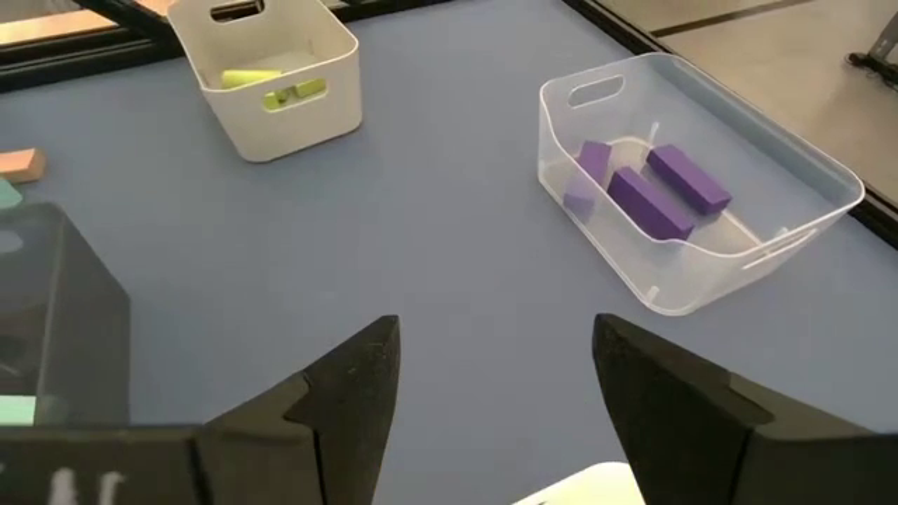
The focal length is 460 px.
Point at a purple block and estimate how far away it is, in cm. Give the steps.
Pixel: (691, 181)
Opposite edges: (654, 150), (721, 210)
Size in the image = √((721 - 654)² + (210 - 150)²) = 90 px
Real size ≈ 7.4 cm
Distance = focal length · real size / size in the image = 460 · 7.4 / 90 = 37.8 cm
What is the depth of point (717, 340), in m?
0.302
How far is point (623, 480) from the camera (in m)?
0.181
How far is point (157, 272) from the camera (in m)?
0.341
